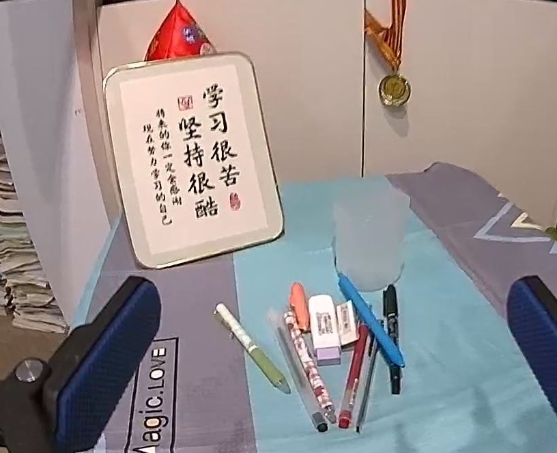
Operator: What's farther from the viewpoint: the red pen @ <355, 376> or the translucent cup @ <370, 234>?
Robot: The translucent cup.
Operator: Where along the depth axis is the framed calligraphy sign @ <194, 159>, counting from the camera? (Unit: m)
Robot: About 0.493 m.
Operator: Give the 3D distance separating the green pen @ <254, 348> and the framed calligraphy sign @ <194, 159>. (Unit: m)
Robot: About 0.239 m.
Operator: Could you work out the distance between the black marker @ <391, 308> and the orange highlighter @ <297, 297>? (Unit: m)
Robot: About 0.095 m.
Operator: How far back from the lens is the black marker @ <391, 308>? (Unit: m)
Robot: About 0.400 m.
Operator: How far is the green pen @ <254, 348> from me, looking through this camera? (Unit: m)
Robot: About 0.371 m.
Operator: When you look at this photo, can you tell me which of the two, the patterned pen @ <304, 357> or the surface at <523, 246>, is positioned farther away from the camera that took it?
Robot: The surface at <523, 246>.
